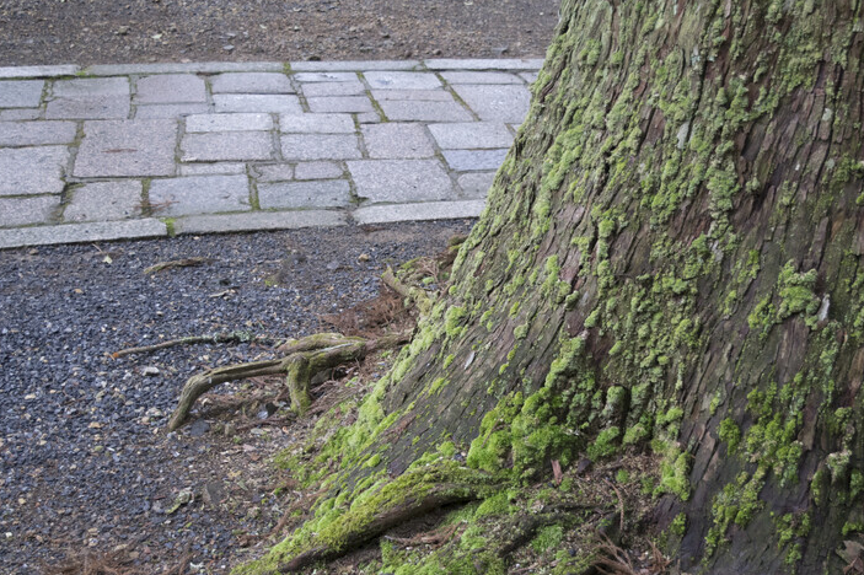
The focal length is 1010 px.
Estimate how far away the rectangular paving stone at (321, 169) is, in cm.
571.5
